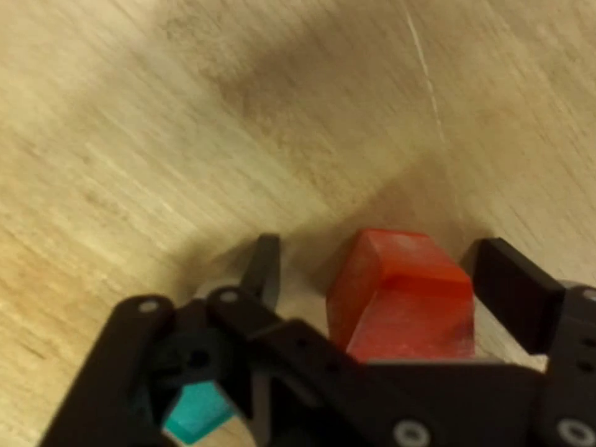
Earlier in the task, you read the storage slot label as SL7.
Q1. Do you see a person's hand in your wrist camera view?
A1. No, there is no person's hand in view.

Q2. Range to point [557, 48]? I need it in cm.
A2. 13.7 cm

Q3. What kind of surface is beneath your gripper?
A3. It is a light brown surface with a wood grain.

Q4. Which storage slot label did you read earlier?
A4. SL7

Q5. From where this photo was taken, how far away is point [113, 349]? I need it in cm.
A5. 9.5 cm

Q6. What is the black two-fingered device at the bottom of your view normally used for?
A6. Gripping and picking up objects

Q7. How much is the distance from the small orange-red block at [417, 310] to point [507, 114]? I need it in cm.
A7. 6.8 cm

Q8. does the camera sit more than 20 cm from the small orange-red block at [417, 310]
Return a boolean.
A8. false

